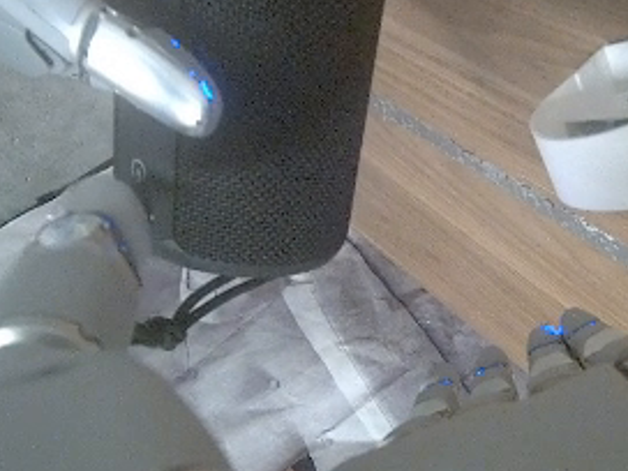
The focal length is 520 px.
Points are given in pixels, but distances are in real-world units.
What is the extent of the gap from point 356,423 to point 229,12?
0.50m

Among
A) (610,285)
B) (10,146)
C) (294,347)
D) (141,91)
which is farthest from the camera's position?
(10,146)

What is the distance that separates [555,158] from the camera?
19.1 centimetres

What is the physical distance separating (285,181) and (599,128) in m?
0.12

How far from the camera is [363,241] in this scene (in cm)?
71.2

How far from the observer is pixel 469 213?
44.1 centimetres

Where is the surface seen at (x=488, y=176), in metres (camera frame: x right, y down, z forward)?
(0.134, -0.042, 0.383)

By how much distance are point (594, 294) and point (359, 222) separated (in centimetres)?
37.8

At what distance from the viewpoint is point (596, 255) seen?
325 mm

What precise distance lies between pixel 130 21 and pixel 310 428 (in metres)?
0.51

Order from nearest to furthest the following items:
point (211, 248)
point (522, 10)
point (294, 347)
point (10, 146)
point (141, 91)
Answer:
1. point (141, 91)
2. point (211, 248)
3. point (522, 10)
4. point (294, 347)
5. point (10, 146)

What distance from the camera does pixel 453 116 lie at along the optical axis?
379 millimetres

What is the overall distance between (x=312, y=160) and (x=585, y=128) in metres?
0.10

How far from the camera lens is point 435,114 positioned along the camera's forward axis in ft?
1.31

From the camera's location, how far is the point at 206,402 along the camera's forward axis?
2.098 feet

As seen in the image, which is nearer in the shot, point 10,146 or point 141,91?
point 141,91

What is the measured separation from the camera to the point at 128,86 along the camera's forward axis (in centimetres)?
15.8

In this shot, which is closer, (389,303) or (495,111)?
(495,111)

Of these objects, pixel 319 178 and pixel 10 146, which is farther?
pixel 10 146

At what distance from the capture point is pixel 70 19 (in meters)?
0.15

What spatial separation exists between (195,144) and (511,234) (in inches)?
11.96

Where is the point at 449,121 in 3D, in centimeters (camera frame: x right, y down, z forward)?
(10.3, -8.0, 38.7)

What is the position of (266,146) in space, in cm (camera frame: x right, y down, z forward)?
(-1.2, -2.4, 17.0)
